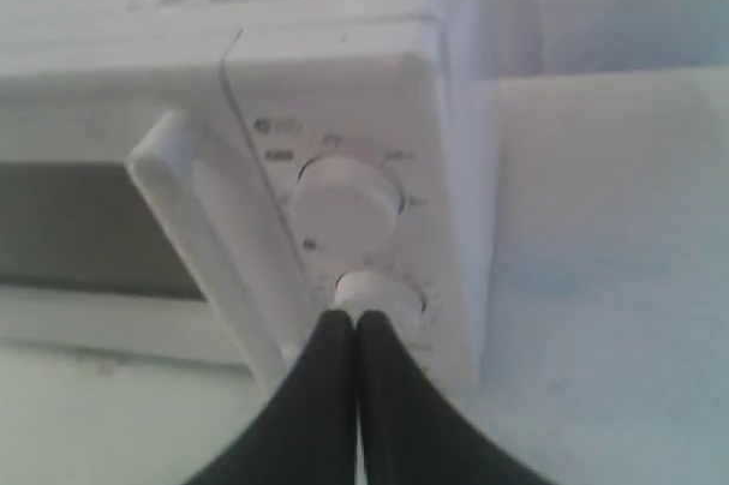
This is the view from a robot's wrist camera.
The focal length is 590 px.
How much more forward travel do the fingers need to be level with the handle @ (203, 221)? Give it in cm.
Projected onto the approach axis, the distance from the fingertips to the handle @ (203, 221) comes to 13.1 centimeters.

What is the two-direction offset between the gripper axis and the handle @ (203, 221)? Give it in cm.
The in-plane displacement from the gripper axis to the handle @ (203, 221) amounts to 5.9 centimeters left and 2.2 centimeters down.

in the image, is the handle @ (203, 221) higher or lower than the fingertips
In the image, the handle @ (203, 221) appears higher than the fingertips.

